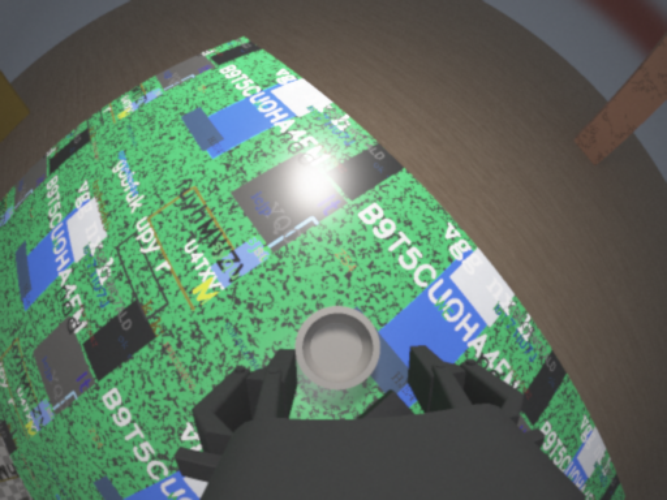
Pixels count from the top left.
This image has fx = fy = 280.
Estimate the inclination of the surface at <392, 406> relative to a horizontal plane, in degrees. 0
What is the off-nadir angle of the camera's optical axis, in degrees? 22
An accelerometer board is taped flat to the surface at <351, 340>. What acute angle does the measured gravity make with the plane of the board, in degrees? 89
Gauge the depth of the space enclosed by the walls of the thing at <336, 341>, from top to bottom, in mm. 11
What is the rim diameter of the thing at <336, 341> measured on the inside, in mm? 46
